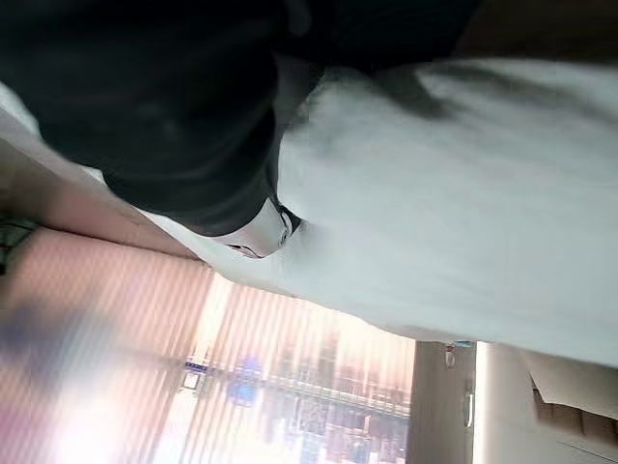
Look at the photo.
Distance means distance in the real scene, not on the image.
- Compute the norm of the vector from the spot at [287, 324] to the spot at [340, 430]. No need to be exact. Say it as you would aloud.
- Sixty-nine centimetres
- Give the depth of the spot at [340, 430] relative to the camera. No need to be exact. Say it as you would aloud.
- One hundred eighty-one centimetres
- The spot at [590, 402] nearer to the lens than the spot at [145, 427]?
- Yes
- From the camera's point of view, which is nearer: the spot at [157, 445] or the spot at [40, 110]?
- The spot at [40, 110]
